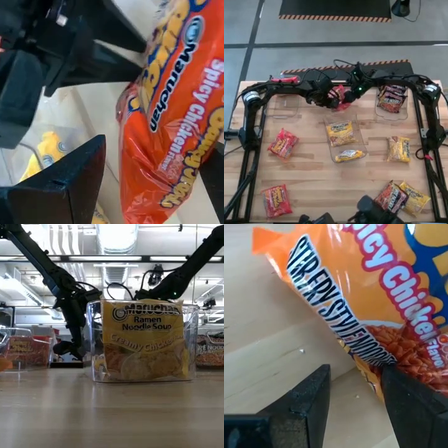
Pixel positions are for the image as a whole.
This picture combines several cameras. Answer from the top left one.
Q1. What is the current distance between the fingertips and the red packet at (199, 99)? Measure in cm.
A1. About 4.1 centimetres straight-line.

